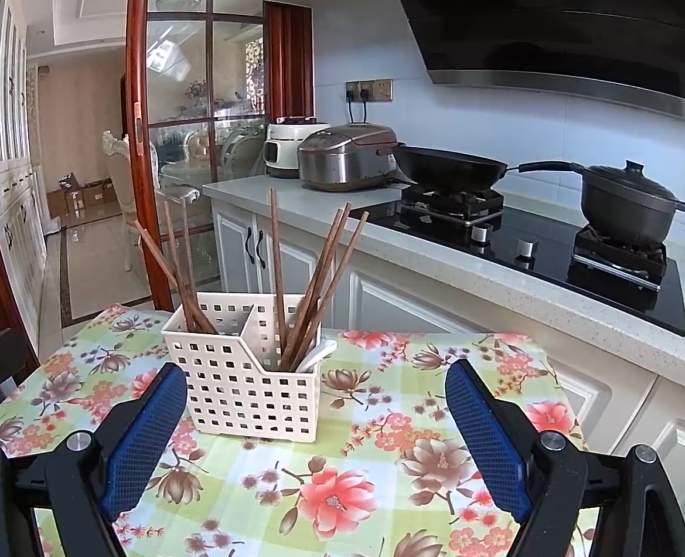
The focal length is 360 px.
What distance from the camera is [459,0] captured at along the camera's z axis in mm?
731

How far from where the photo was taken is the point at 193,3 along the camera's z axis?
1.156 m

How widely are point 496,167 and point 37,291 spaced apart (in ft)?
9.317

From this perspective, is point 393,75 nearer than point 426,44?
No

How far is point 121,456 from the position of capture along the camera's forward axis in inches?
2.78

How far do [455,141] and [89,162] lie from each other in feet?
18.529

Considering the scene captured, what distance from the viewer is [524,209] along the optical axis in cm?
101.6

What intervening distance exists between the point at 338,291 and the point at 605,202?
66.4cm

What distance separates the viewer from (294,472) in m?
0.340

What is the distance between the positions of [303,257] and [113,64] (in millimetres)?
5686

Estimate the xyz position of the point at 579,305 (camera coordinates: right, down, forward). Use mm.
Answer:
(366, 43, 470)

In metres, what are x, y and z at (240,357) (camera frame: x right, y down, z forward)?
(-0.094, 0.074, 0.321)

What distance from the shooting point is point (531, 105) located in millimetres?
905

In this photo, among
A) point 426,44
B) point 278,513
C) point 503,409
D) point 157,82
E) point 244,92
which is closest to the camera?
point 503,409

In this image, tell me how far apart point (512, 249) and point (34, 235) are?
3.287 metres

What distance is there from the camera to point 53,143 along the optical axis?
386.4 cm

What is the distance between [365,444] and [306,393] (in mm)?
106

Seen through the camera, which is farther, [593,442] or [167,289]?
[167,289]

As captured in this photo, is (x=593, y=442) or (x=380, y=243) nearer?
(x=593, y=442)

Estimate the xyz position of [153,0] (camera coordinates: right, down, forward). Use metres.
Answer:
(-0.772, -1.179, 1.031)

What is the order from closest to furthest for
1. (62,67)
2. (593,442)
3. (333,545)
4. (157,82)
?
(333,545) → (593,442) → (157,82) → (62,67)

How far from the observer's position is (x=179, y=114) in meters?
1.335

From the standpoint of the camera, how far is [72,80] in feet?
12.139
